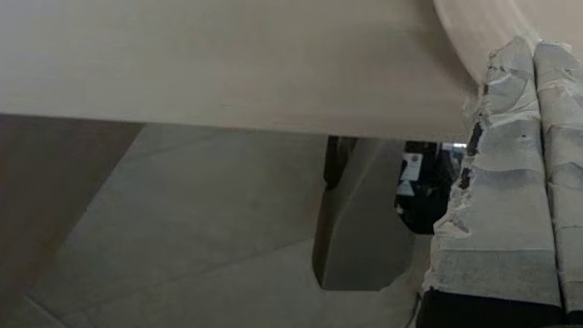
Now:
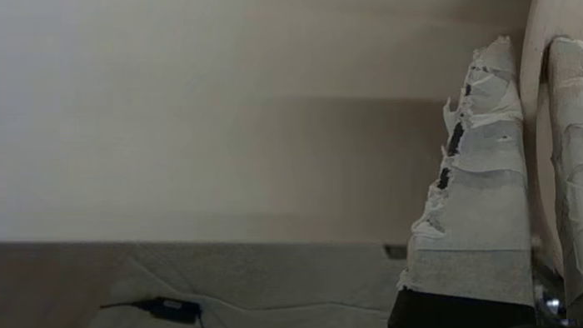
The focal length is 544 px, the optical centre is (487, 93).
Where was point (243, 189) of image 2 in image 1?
[205, 66]
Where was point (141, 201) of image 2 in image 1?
[119, 73]
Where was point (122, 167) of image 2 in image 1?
[108, 39]
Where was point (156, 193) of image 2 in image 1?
[133, 66]
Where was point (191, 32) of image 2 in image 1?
out of view
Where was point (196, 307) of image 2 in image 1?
out of view
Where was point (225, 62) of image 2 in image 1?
out of view
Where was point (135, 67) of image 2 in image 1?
out of view
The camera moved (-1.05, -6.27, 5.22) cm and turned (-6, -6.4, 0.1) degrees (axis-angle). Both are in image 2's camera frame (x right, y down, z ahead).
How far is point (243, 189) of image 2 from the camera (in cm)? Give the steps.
Match in image 1: (205, 66)
Lens distortion: small
Corrected for the turn = (205, 66) rotated by (6, 6.4, -0.1) degrees = (276, 12)
Disparity in y = 12 - 189 = -177 px
Pixels from centre = 12 - 93 = -81 px
Depth = (focal length × move down - pixels from centre × move ahead) / disparity = (544 × (-6.27) - (-81) × 5.22) / (-177) = (-3410.88 - (-422.82)) / (-177) = -2988.06 / (-177) = 16.9 cm
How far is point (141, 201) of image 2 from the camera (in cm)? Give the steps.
Match in image 1: (119, 73)
Lens distortion: small
Corrected for the turn = (119, 73) rotated by (6, 6.4, -0.1) degrees = (199, 19)
Disparity in y = 19 - 201 = -182 px
Pixels from centre = 19 - 93 = -74 px
Depth = (focal length × move down - pixels from centre × move ahead) / disparity = (544 × (-6.27) - (-74) × 5.22) / (-182) = (-3410.88 - (-386.28)) / (-182) = -3024.6 / (-182) = 16.6 cm
